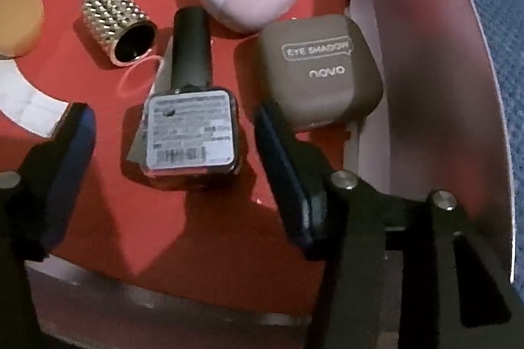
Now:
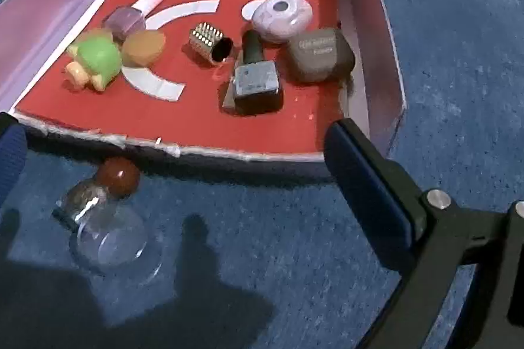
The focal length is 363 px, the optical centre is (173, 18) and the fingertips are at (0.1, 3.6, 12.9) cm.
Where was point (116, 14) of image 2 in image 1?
out of view
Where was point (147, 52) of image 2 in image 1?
[11, 36]
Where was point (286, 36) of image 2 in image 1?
[257, 22]
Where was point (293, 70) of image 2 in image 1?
[267, 98]
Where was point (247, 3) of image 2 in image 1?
out of view
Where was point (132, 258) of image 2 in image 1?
out of view
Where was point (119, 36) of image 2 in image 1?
out of view
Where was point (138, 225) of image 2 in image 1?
out of view
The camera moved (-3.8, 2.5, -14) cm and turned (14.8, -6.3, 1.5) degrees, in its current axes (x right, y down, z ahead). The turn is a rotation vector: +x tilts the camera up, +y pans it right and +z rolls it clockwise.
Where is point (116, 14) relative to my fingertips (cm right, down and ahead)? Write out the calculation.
Match in image 1: out of view, so can't triangulate
Estimated depth ~ 35.4 cm
Right of the camera = (x - centre x) * depth / focal length = (116 - 173) * 35.4 / 363 = -5.6 cm
Down from the camera = (y - centre y) * depth / focal length = (14 - 18) * 35.4 / 363 = -0.4 cm
Offset = (right, down, depth) - fingertips = (-5.6, -0.4, 35.4) - (0.1, 3.6, 12.9) = (-5.7, -4.0, 22.5) cm
Between the fingers? no
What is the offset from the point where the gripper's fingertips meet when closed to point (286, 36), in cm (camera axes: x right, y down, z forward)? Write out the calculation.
Match in image 1: (257, 22)
Lens distortion: small
Corrected for the turn = (257, 22) rotated by (-14.8, 6.3, -1.5) degrees = (306, 117)
Parallax in y = 117 - 36 = 81 px
Pixels from centre = 117 - 18 = 99 px
Depth = (focal length * move down - pixels from centre * move ahead) / parallax = (363 * 2.5 - 99 * (-14)) / 81 = (907.5 - (-1386)) / 81 = 2293.5 / 81 = 28.3 cm
Right of the camera ~ 9.2 cm
Down from the camera ~ 1.4 cm
Offset = (right, down, depth) - fingertips = (9.2, 1.4, 28.3) - (0.1, 3.6, 12.9) = (9.1, -2.2, 15.4) cm
Between the fingers? no
